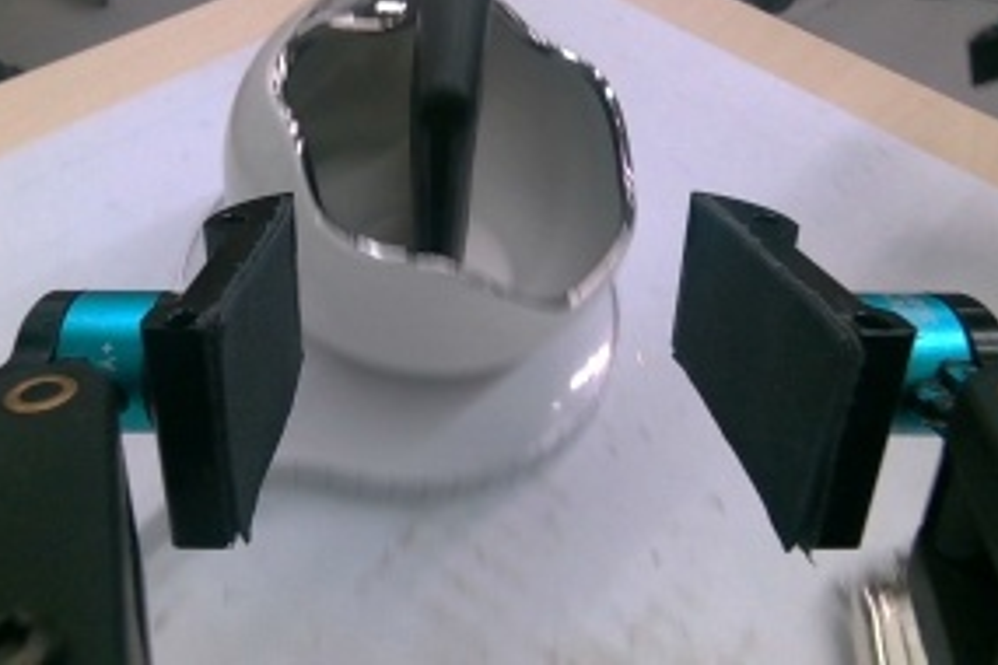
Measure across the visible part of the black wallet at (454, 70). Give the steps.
Physical size ≈ 1.5 cm
Edges: (415, 66), (481, 73)
Size in the image = sqrt((481 - 415)^2 + (73 - 66)^2) = 66 px
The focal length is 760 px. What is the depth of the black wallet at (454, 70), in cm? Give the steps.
Depth = focal length * physical size / size in the image = 760 * 1.5 / 66 = 17.3 cm
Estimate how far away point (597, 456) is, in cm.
26.4
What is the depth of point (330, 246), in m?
0.198
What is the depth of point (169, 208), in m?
0.318
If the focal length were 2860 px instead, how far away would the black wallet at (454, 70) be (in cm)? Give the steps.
Depth = focal length * physical size / size in the image = 2860 * 1.5 / 66 = 65.0 cm
